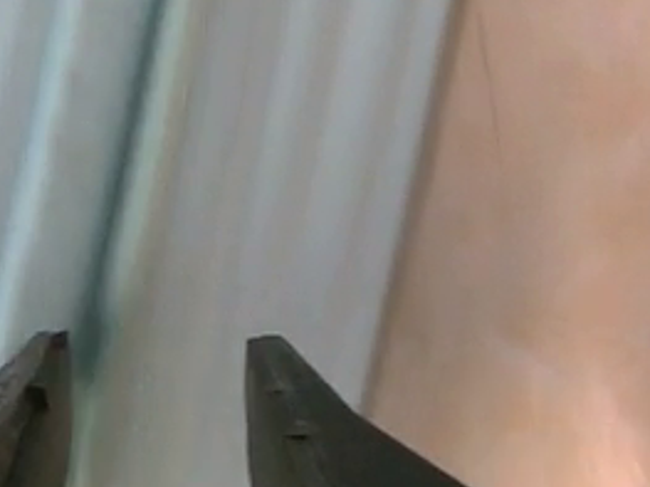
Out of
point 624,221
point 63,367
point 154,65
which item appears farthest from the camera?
point 624,221

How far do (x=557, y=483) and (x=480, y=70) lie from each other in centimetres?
10.3

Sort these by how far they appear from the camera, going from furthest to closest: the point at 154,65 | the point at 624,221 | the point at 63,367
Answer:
the point at 624,221
the point at 154,65
the point at 63,367

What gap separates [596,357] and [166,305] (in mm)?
118

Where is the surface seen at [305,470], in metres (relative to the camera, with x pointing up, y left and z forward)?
(-0.021, 0.002, 0.091)

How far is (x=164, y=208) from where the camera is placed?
15.8 centimetres

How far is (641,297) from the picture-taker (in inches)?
9.13

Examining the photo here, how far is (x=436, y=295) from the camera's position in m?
0.259

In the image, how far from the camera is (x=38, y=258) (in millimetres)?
144

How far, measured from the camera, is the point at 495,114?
0.253m

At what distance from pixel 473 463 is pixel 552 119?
0.087 m

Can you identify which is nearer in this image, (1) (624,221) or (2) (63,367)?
(2) (63,367)

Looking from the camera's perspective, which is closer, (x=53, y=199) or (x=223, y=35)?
(x=53, y=199)

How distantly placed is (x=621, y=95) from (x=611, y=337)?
5.6 centimetres

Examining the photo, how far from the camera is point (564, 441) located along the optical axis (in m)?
0.239

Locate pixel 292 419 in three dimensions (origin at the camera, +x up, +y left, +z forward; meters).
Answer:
(-0.019, 0.004, 0.106)

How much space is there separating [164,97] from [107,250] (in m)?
0.027

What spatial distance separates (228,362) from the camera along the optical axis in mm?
175

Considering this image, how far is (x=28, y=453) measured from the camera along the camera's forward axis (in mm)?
91

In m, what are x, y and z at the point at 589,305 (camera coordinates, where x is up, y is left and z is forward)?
(-0.014, -0.061, 0.238)

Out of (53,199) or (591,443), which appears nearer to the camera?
(53,199)

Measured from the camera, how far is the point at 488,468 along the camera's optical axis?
24.8 cm

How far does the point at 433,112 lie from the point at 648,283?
0.227 feet
